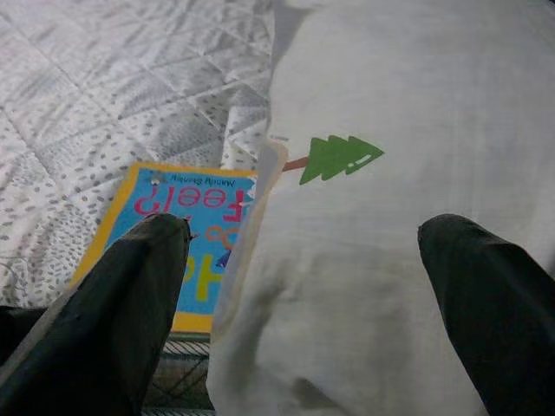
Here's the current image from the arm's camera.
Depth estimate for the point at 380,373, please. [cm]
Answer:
18.7 cm.
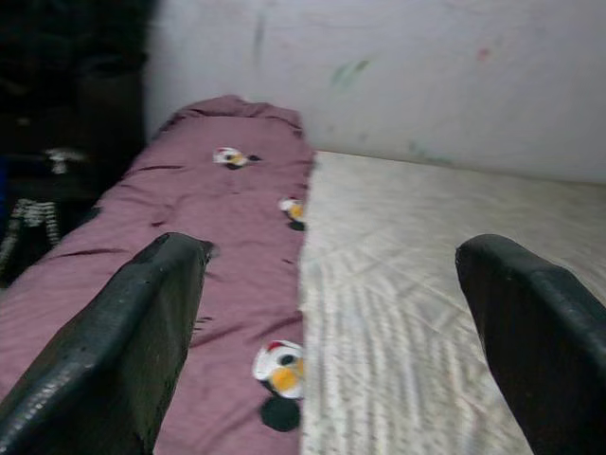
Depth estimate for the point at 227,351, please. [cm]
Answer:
55.4 cm.
